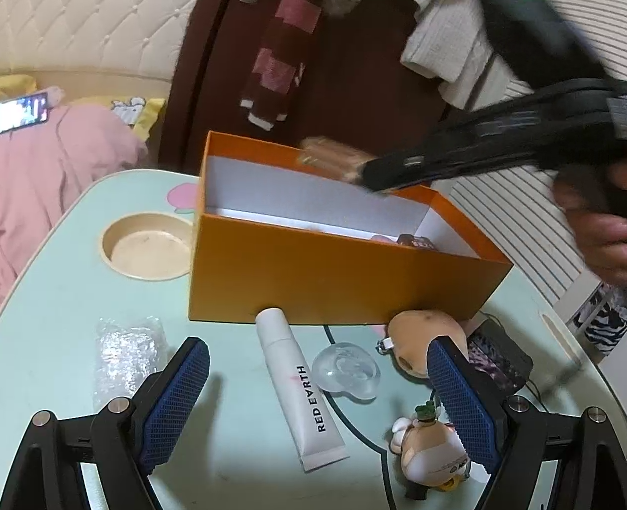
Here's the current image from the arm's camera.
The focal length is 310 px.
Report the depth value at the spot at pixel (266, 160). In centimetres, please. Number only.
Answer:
23.9
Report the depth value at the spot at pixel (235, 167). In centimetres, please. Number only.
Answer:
23.4
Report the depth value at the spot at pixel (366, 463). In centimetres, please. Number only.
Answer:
12.1
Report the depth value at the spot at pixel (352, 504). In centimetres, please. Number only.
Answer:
10.1
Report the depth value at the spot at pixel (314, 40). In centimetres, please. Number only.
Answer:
57.6
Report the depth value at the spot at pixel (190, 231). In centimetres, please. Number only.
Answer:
22.5
